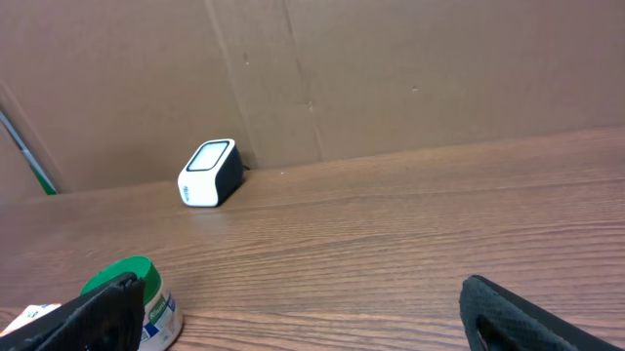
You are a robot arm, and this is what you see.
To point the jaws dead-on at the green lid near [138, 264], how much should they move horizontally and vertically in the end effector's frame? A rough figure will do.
Shift 7 in to the left and 6 in down.
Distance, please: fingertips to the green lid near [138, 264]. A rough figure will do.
About 11 in from the green lid near [138, 264].
